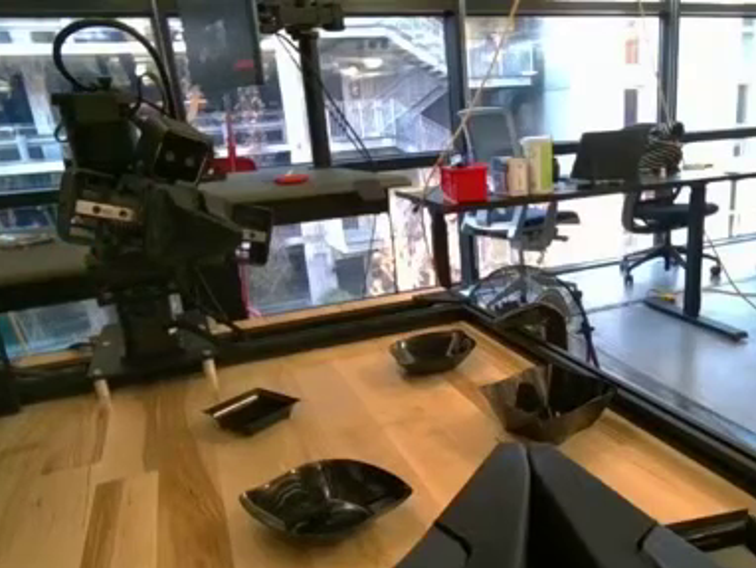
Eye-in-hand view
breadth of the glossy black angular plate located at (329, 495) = 81 millimeters
